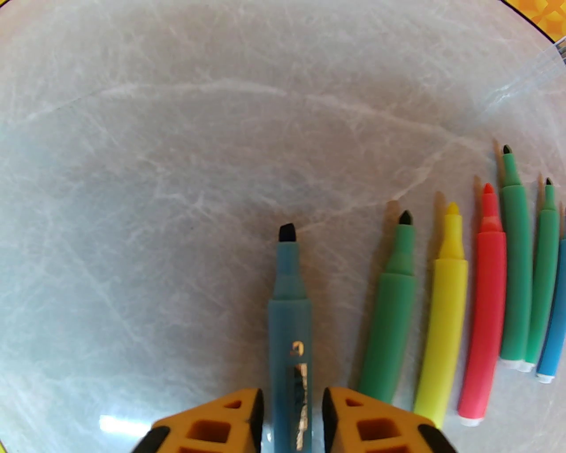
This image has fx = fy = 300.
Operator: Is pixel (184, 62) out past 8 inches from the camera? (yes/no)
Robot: No
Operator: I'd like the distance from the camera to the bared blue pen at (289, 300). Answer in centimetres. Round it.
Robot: 10 centimetres
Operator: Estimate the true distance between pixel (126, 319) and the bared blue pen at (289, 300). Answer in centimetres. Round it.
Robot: 6 centimetres
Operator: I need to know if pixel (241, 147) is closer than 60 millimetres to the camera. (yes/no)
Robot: No
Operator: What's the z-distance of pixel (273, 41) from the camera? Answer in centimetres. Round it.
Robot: 12 centimetres
